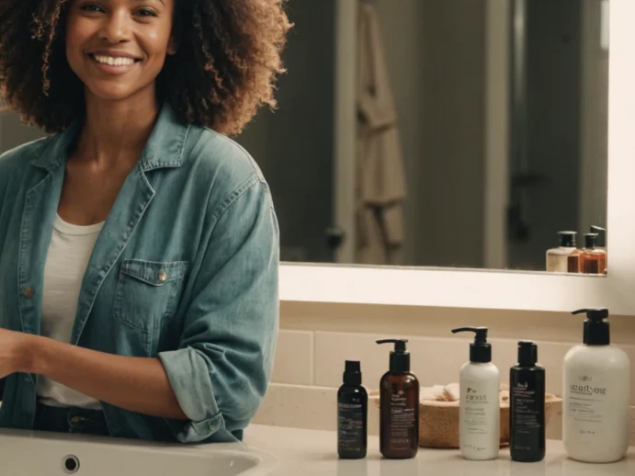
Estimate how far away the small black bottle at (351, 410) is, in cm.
349.0
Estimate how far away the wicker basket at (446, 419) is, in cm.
355.7
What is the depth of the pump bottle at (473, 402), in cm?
348.6
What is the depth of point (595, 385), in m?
3.459
